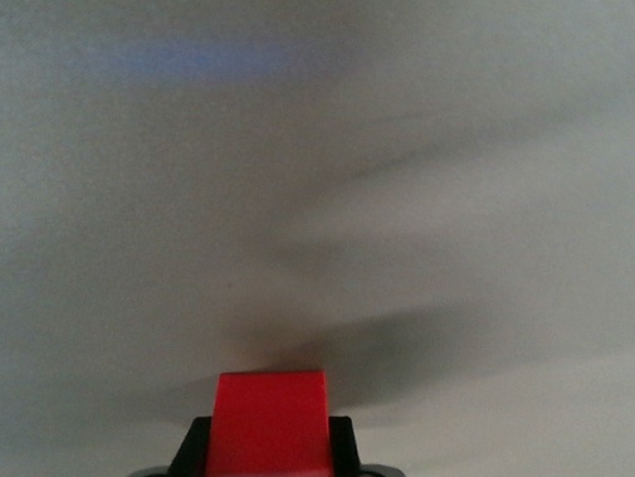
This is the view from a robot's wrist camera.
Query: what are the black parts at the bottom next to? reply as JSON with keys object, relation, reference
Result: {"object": "black gripper parts", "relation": "next to", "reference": "red block"}
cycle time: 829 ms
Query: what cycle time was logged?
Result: 829 ms
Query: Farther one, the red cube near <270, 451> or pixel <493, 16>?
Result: red cube near <270, 451>
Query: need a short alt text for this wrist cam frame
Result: Gripper and block over a plain pale surface
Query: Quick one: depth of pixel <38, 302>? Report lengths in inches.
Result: 5.5
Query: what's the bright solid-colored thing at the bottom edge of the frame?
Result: It's a red block with flat sides.
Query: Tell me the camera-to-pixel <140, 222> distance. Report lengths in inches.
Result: 4.9
